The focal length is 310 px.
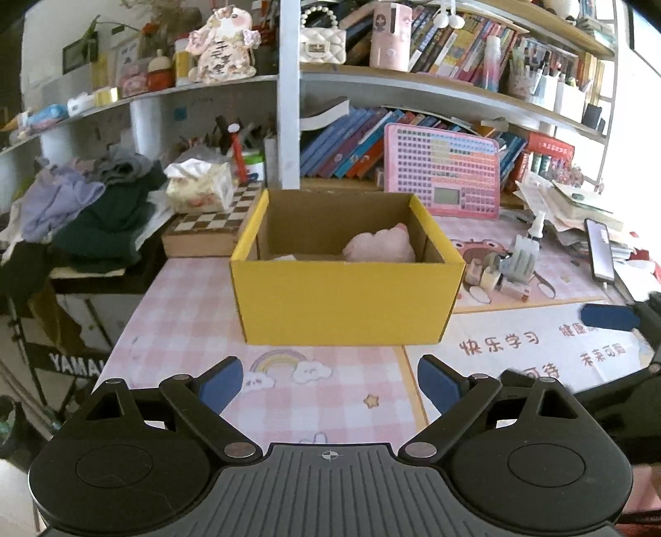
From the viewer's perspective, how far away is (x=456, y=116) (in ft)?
2.592

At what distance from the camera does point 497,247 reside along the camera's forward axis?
1.941 ft

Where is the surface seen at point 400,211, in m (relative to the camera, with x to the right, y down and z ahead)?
(0.108, -0.118, 0.476)

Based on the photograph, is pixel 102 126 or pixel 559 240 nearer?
pixel 559 240

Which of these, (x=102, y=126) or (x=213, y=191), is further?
(x=102, y=126)

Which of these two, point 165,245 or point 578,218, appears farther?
point 578,218

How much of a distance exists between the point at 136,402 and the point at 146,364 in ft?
0.974

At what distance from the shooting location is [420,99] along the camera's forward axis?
772 mm

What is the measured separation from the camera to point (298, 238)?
49.7cm

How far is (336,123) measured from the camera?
0.674m

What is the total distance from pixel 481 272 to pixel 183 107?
943 mm

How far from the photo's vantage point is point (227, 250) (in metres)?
0.502

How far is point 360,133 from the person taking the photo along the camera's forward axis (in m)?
0.687

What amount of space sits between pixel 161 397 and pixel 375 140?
2.447 ft

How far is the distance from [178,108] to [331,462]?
104.9 centimetres

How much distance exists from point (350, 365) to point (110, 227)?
0.487 metres

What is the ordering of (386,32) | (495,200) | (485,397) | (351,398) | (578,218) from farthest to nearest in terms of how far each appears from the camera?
(495,200) → (578,218) → (386,32) → (351,398) → (485,397)

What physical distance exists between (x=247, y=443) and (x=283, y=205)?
1.431 feet

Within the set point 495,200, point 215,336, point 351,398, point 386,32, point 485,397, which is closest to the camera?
point 485,397

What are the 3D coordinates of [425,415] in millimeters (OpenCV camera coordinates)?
(95, 132, 287)

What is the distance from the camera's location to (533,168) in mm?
788

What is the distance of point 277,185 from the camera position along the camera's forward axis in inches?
28.98

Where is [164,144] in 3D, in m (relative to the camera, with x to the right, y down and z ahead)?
(-0.505, -0.425, 0.769)
